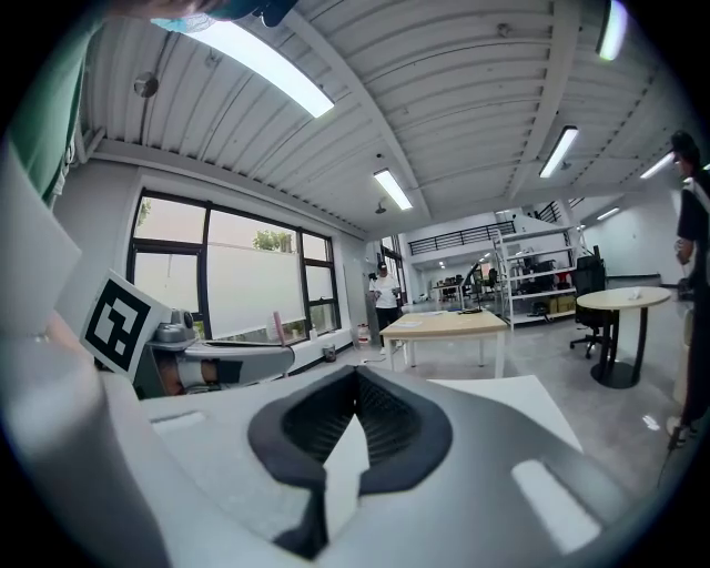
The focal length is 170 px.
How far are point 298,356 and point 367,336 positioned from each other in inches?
53.54

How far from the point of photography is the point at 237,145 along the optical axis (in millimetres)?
1312

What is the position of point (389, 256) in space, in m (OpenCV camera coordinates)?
(0.988, -0.810, 4.988)

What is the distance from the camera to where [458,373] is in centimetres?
167.1

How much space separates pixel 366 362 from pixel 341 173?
2899 mm

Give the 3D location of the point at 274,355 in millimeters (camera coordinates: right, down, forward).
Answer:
(-80, 70, 144)

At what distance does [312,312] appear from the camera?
3.207 meters

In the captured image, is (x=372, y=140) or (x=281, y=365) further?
(x=372, y=140)

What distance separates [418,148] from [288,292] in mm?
2955

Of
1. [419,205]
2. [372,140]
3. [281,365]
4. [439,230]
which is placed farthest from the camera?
[439,230]

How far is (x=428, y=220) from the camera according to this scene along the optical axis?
12.429ft

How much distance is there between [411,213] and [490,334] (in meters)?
3.530

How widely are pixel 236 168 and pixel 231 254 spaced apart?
3.846 feet

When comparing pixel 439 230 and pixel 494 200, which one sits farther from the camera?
pixel 439 230

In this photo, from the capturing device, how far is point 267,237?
2571mm

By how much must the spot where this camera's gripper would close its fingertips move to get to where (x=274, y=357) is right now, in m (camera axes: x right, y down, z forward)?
(-0.073, 0.019, 0.037)

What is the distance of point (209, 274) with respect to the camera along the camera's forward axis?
170.5 centimetres

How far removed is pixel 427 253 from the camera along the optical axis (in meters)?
4.801

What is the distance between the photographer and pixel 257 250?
2.376 metres

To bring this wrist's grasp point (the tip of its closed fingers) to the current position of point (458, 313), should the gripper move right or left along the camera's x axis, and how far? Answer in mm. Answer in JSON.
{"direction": "right", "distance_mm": 1113}

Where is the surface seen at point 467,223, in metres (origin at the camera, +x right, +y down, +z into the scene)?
(3.144, -1.712, 4.124)

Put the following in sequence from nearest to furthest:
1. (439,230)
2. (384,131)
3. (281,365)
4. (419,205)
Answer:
(281,365) < (384,131) < (419,205) < (439,230)

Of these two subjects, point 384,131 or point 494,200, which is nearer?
point 384,131

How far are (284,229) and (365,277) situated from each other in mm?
1890

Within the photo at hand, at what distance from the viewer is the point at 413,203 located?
129.01 inches

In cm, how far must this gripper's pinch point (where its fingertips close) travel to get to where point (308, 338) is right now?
310.4

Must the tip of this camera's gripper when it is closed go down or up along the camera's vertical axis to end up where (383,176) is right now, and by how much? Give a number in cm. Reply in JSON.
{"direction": "up", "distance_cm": 137.3}
